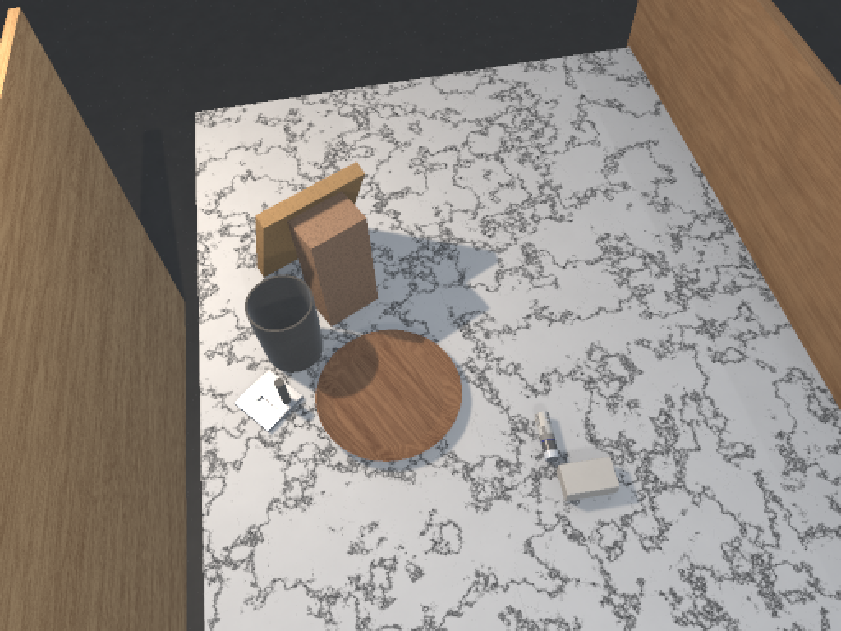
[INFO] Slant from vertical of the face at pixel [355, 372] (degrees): 89
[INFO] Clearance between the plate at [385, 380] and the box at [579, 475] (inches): 6.3
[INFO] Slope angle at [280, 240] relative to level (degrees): 66
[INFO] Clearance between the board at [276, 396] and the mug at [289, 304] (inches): 0.4
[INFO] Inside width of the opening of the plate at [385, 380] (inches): 8.6
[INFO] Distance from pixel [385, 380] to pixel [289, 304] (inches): 7.5
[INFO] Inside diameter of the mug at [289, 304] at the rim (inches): 3.7
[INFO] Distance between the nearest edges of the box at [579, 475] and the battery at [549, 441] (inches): 0.5
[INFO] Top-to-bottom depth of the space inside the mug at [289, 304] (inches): 4.9
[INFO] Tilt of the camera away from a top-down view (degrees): 33
